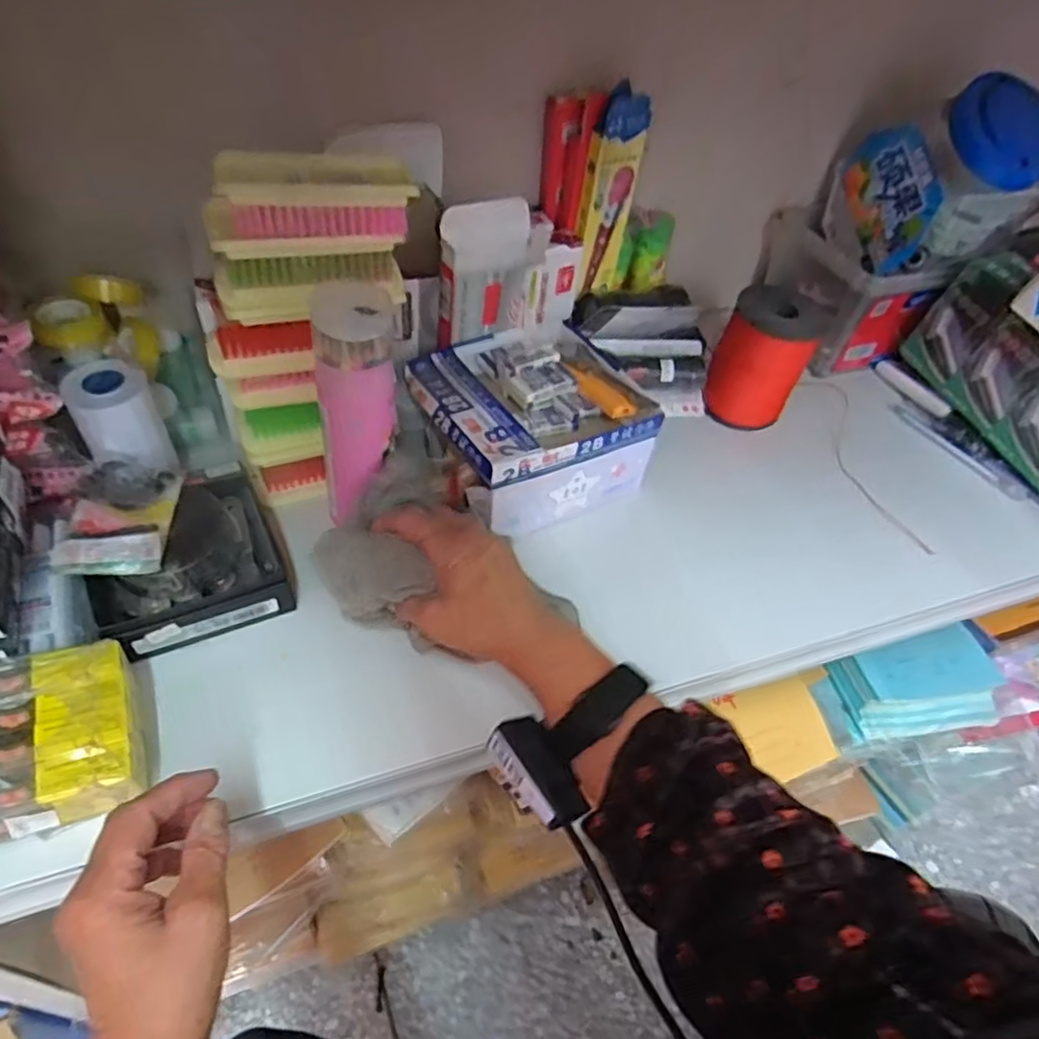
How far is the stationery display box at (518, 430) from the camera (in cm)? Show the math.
Edges: (469, 495), (663, 414)
Actual size parallel to the image plane ≈ 18.5 cm
Size in pixels = sqrt((663 - 469)^2 + (495 - 414)^2) = 210 px
Focal length ≈ 680 px
Distance = focal length * actual size / size in pixels = 680 * 18.5 / 210 = 59.9 cm
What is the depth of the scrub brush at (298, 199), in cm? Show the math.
Edges: (205, 206), (407, 211)
Actual size parallel to the image plane ≈ 13.6 cm
Size in pixels = sqrt((407 - 205)^2 + (211 - 206)^2) = 202 px
Distance = focal length * actual size / size in pixels = 680 * 13.6 / 202 = 45.8 cm
